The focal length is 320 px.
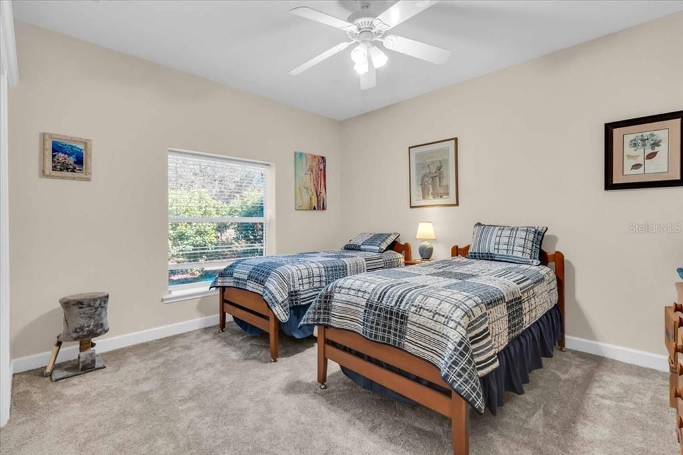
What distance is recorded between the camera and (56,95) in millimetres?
2543

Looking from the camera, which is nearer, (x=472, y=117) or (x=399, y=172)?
(x=472, y=117)

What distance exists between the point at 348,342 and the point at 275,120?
3.06m

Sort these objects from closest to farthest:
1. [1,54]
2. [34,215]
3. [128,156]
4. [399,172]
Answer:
1. [1,54]
2. [34,215]
3. [128,156]
4. [399,172]

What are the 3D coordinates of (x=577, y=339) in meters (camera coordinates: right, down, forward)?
(2.02, 0.96, 2.75)

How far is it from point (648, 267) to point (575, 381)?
109 cm

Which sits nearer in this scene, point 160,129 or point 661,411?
point 661,411

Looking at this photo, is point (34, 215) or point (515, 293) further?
point (34, 215)

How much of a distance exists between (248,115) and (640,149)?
3708mm

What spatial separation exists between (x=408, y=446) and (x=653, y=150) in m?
2.76

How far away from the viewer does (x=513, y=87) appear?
3121mm

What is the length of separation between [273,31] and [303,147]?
6.27ft

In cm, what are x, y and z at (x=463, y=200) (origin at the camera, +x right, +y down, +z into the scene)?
(133, -30, 351)

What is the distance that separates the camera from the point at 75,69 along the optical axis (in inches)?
104

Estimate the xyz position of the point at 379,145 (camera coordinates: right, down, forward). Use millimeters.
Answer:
(519, -1105, 4336)

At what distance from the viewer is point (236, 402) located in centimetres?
194

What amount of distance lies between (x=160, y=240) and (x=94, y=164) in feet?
2.75

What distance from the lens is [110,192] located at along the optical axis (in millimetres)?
2803

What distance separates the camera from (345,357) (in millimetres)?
1958

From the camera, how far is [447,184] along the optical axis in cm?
364

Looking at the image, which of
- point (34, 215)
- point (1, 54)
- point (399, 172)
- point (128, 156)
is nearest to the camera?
point (1, 54)

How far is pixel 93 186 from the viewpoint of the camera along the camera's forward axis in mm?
2719

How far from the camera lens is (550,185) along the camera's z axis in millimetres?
2912
